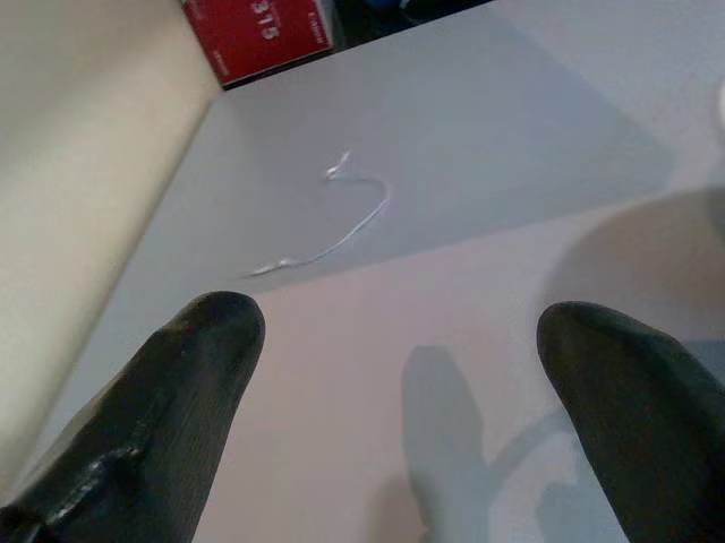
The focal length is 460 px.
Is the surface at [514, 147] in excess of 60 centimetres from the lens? no
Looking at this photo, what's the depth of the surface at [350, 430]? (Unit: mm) Estimated at 166 millimetres.
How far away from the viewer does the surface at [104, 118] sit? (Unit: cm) The surface at [104, 118] sits about 33.4 centimetres away.
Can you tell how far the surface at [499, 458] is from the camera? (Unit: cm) Estimated at 14.4 centimetres.
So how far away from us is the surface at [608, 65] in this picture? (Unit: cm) The depth is 31.1 centimetres.
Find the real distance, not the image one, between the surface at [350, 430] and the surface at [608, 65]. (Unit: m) My estimate is 0.298 metres.
